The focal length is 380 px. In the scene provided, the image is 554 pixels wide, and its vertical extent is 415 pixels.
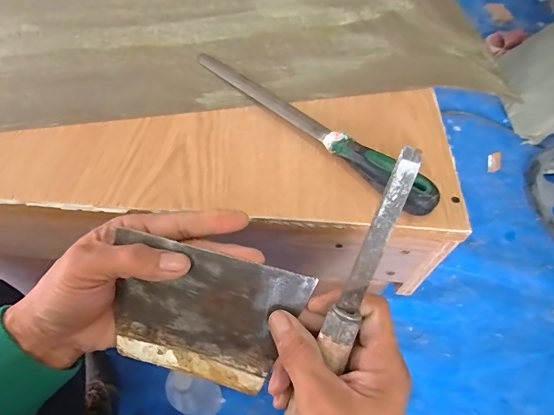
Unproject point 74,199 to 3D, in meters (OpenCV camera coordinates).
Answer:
(-0.176, -0.007, 0.332)

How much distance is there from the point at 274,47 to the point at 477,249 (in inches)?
32.43

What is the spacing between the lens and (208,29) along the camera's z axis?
485 millimetres

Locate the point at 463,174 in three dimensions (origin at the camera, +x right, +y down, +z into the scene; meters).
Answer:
(0.572, -0.102, 1.172)

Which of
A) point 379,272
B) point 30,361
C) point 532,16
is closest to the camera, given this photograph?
point 30,361

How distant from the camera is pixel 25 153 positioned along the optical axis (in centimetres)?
35.8

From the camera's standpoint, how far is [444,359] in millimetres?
876

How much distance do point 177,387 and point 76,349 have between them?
35.4cm

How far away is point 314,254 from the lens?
0.372 metres

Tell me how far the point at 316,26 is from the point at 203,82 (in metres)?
0.176

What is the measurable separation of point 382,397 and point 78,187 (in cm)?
29.4

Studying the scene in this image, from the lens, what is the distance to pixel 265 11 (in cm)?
51.3

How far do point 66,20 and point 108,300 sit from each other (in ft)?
1.268

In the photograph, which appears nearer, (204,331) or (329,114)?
(204,331)

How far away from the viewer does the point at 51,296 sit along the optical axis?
0.259 metres

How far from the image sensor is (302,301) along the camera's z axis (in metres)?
0.278

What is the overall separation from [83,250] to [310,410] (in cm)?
17.8

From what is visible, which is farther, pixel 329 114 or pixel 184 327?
pixel 329 114

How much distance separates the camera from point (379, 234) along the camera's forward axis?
24.2cm

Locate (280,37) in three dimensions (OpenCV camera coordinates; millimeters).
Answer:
(4, -212, 476)

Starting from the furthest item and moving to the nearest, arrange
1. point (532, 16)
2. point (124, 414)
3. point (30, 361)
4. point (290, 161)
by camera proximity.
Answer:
point (532, 16), point (124, 414), point (290, 161), point (30, 361)

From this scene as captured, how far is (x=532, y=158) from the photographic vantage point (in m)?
1.238

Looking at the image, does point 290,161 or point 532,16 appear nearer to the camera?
point 290,161
